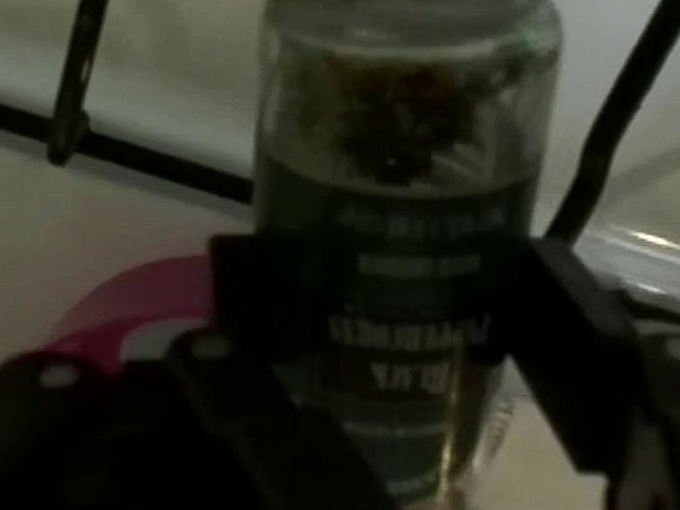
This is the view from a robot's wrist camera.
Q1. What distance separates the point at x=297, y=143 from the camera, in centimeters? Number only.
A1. 14.4

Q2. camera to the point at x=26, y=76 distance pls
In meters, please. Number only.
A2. 0.251

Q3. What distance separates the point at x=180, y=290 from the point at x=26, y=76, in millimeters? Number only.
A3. 69

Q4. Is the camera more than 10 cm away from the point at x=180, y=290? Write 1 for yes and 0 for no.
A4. 1

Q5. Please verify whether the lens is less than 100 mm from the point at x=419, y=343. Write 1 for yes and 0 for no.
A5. 0

